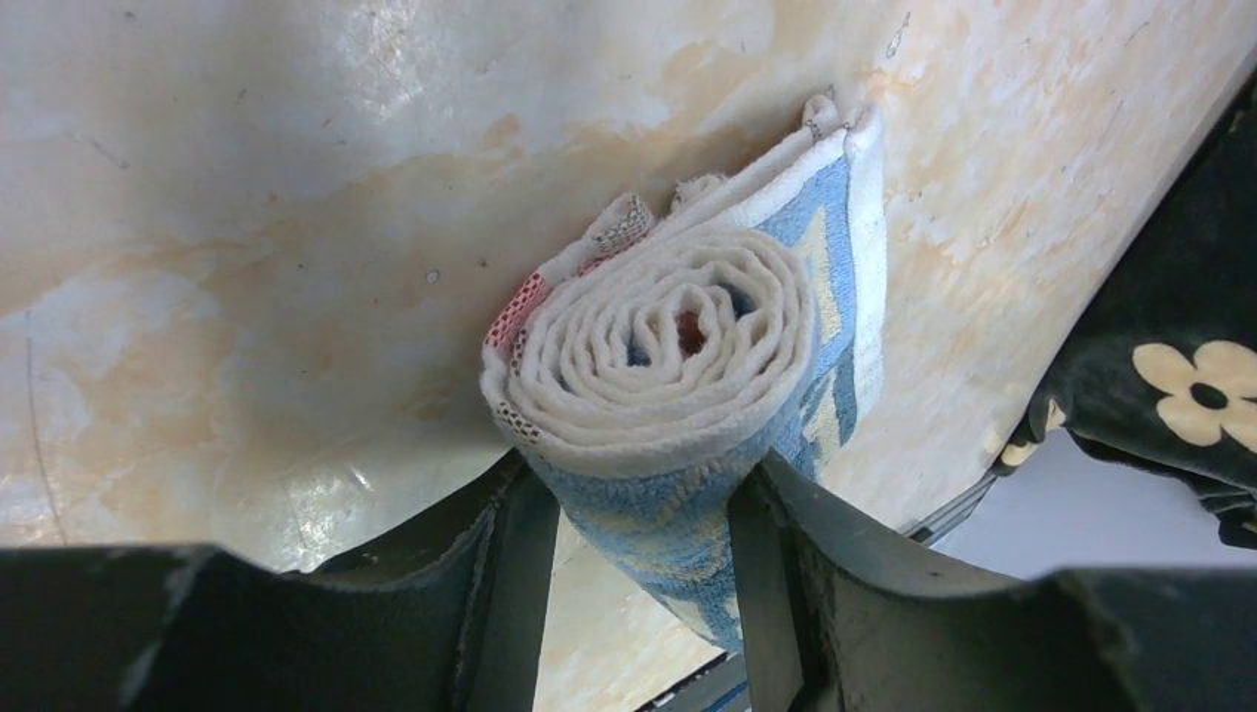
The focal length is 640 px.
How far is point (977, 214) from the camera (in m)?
0.255
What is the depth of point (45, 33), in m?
0.063
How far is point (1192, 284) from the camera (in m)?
0.497
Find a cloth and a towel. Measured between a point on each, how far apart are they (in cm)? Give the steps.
Cloth: pixel (1145, 389), depth ≈ 55.2 cm
Towel: pixel (682, 344), depth ≈ 11.2 cm
Gap across the image ≈ 43.5 cm
Depth gap = 55.2 − 11.2 = 44.0 cm
Distance = √(gap across the image² + depth gap²) = √(43.5² + 44.0²) = 61.9 cm
